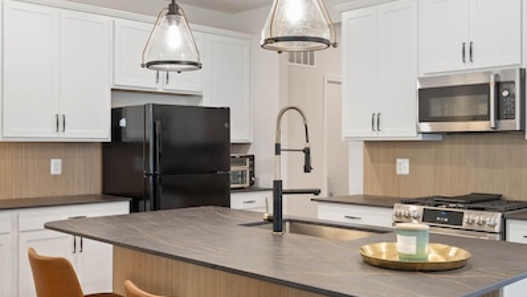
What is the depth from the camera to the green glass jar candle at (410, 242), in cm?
194.0
